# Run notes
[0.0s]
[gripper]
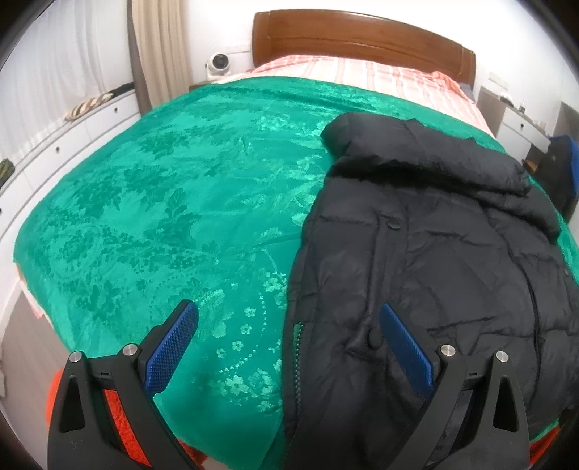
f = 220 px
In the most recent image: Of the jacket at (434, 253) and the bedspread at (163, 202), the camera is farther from the bedspread.
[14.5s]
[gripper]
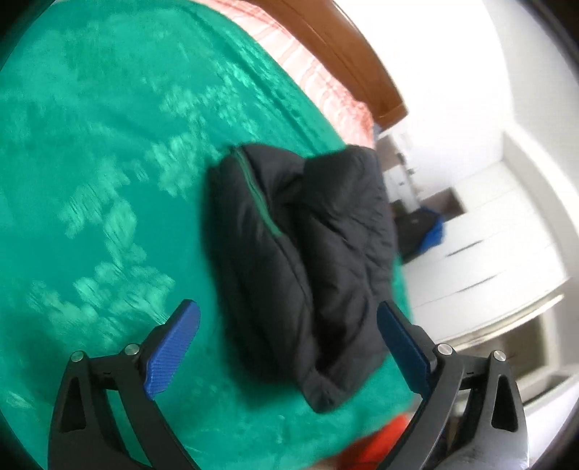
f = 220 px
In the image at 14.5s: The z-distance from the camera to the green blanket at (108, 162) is 13.7 centimetres.
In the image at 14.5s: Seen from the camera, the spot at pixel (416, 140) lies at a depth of 202.0 centimetres.
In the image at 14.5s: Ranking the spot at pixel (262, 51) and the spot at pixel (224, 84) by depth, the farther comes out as the spot at pixel (262, 51).
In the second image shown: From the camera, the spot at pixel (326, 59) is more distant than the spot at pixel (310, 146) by 76.0 centimetres.
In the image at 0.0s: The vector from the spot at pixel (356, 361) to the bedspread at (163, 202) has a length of 29.4 centimetres.
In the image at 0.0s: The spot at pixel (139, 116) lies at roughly 157.4 centimetres from the camera.
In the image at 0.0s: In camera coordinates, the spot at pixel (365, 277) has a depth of 15.7 centimetres.
